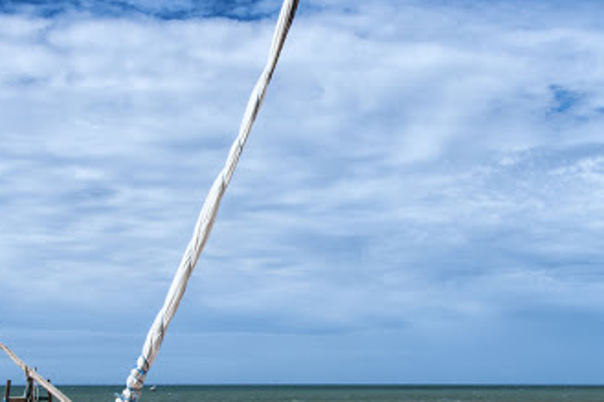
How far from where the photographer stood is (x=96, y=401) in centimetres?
7767

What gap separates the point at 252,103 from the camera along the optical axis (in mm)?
8734

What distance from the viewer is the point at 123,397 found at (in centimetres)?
877

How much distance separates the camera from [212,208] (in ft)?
28.3

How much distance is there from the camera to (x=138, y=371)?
8.64m
